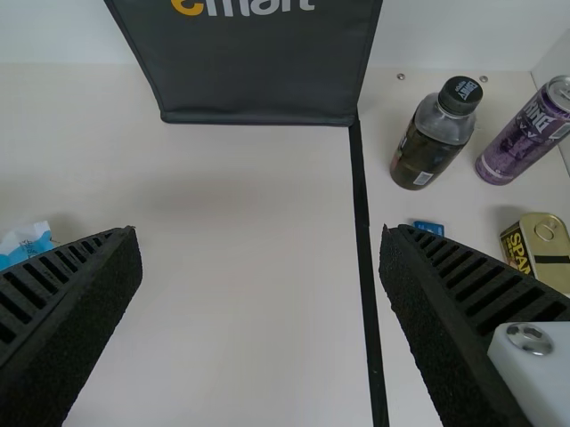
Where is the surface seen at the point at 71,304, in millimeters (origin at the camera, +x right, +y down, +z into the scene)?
(-47, 20, 76)

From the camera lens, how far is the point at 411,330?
8.8 cm

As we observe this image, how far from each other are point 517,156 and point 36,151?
2.205 feet

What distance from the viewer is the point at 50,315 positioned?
0.237ft

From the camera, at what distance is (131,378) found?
39.0 centimetres

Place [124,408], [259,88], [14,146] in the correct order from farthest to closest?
1. [14,146]
2. [259,88]
3. [124,408]

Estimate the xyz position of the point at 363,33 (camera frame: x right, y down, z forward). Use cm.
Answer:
(9.1, -20.9, 40.4)

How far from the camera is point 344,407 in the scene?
38.1 cm

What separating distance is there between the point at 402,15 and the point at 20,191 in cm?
60.9

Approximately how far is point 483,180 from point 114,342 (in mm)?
538

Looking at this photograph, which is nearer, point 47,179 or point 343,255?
point 343,255

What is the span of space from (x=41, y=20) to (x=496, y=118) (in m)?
0.73

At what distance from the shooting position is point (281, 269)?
44.6cm

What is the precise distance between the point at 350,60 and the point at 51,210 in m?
0.45

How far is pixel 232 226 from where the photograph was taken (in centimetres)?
47.1

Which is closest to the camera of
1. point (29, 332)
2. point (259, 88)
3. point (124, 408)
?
point (29, 332)

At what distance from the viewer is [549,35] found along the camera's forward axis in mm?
545

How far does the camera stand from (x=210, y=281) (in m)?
0.44

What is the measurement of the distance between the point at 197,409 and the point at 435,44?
24.56 inches

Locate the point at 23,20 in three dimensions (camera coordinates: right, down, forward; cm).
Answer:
(-39.8, -29.2, 52.7)

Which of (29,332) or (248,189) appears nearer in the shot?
(29,332)

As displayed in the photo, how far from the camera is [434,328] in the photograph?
0.08 m

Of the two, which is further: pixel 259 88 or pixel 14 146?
pixel 14 146
